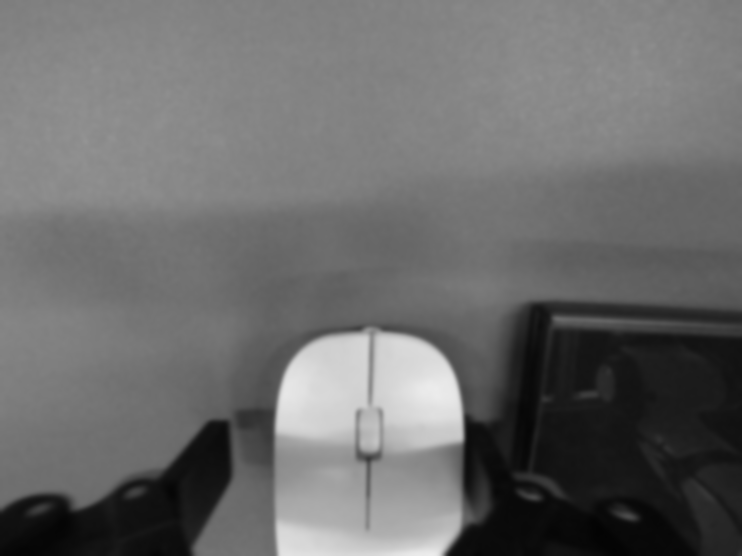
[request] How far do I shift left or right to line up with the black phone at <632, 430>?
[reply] 8.6 centimetres to the right
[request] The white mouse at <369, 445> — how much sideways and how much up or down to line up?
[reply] 0.9 centimetres to the right and 2.0 centimetres up
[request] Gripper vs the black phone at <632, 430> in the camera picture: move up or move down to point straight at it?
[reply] up
